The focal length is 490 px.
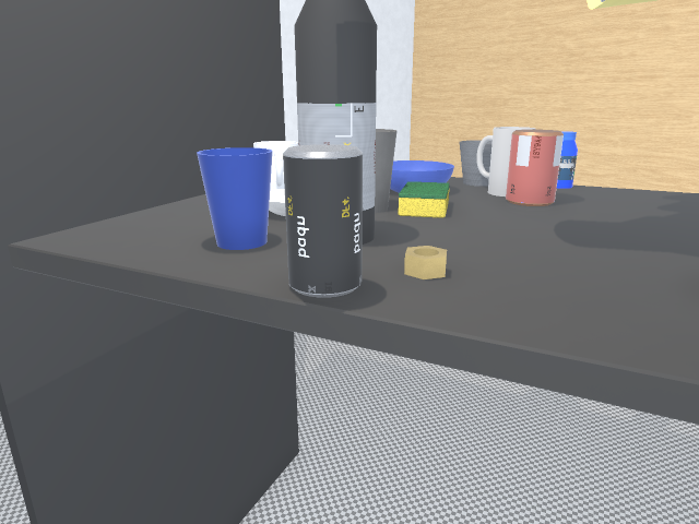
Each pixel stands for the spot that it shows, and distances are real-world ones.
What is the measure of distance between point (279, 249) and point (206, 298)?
118mm

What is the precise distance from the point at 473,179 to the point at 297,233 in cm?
60.0

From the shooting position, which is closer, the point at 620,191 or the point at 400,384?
the point at 620,191

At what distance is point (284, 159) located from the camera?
1.311 feet

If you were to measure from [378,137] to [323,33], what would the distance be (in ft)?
0.67

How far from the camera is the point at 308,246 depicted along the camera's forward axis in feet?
1.33

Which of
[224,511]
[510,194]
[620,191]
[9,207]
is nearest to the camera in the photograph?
[9,207]

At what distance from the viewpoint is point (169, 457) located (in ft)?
3.21

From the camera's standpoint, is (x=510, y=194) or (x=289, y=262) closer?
(x=289, y=262)

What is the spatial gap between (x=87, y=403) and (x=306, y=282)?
57.3cm

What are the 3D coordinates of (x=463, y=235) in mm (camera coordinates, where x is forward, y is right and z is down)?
(605, 140, -33)

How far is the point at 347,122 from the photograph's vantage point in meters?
0.52

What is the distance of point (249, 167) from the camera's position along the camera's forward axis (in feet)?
1.70

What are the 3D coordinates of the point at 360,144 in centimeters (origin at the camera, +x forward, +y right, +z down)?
(53.1, 1.2, -12.6)

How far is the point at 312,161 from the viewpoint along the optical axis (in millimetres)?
381

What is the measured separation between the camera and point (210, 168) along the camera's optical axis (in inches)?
20.33

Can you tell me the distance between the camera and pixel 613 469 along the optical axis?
141.3 centimetres
